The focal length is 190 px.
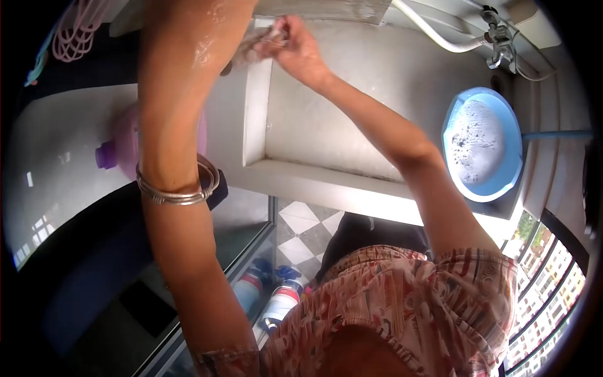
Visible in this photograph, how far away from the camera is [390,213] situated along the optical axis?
374 millimetres

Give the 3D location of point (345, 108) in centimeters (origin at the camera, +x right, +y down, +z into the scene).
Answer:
(6.1, -11.3, 25.4)

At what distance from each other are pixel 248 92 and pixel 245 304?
196.6cm

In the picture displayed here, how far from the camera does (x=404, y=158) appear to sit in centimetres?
23.0

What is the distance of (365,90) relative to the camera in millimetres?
437

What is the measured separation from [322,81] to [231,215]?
199.1 cm

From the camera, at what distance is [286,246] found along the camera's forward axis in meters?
1.828

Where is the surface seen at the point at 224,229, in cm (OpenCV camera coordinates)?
(-94.5, 50.2, 218.2)

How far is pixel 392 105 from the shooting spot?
0.431 meters

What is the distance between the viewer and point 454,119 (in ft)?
0.943

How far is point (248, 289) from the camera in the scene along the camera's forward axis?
1741 millimetres

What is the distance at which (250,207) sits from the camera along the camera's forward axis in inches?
71.28

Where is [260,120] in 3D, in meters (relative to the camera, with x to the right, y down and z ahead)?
(-0.117, -0.190, 0.514)

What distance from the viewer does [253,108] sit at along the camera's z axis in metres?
0.450

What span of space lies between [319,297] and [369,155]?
0.387m
